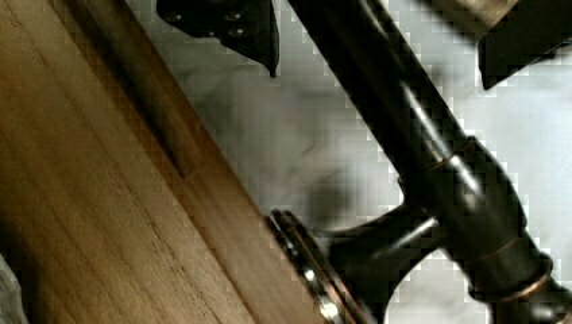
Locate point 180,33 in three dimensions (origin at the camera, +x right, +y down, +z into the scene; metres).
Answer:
(-0.052, -0.058, 0.195)

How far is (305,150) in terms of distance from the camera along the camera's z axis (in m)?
0.197

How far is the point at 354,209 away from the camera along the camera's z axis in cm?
19.7

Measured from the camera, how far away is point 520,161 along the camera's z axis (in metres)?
0.204

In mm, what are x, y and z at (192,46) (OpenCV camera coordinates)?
(-47, -52, 195)

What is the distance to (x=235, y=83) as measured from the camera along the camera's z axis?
196 mm

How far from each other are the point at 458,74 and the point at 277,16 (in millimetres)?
92

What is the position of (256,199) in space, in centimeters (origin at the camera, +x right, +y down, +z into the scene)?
(-1.6, 1.9, 19.4)

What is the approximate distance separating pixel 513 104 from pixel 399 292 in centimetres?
10.7

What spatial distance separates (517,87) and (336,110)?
9.1cm

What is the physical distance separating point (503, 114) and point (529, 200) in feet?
0.144

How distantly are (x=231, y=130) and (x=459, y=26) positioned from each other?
121mm

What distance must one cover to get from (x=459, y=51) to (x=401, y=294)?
12.0 centimetres

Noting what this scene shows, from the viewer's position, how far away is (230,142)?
0.638 feet

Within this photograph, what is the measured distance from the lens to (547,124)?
0.206 m

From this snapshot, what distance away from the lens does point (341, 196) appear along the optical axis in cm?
19.7

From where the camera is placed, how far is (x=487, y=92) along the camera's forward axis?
20.4cm

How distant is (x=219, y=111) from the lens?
0.195 metres
